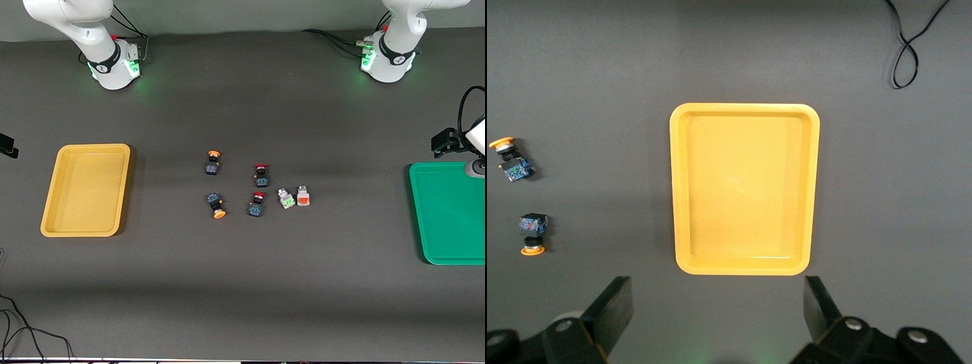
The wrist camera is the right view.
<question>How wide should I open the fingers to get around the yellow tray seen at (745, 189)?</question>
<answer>Around 26.6cm</answer>
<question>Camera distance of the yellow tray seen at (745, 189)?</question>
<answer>Around 57.3cm</answer>
